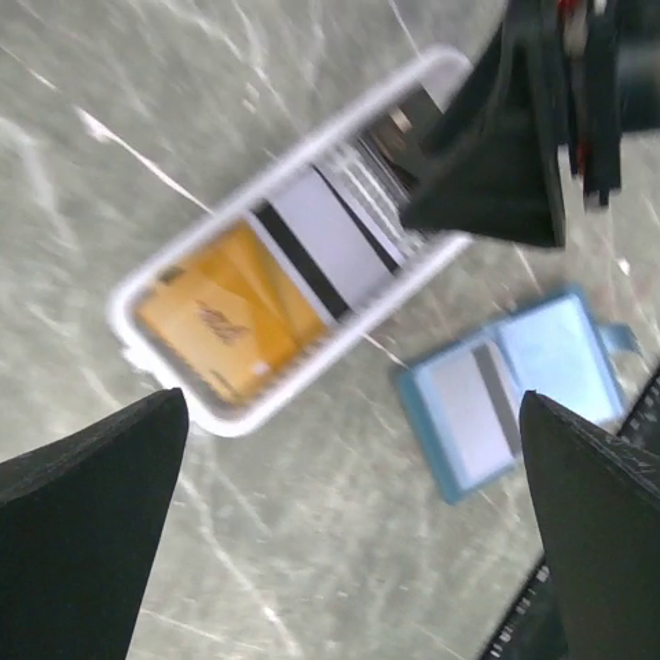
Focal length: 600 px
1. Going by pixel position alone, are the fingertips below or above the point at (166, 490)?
Above
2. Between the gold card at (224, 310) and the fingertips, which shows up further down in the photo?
The fingertips
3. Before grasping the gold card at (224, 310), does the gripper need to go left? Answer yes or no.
Yes
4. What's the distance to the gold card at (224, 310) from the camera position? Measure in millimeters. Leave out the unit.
342
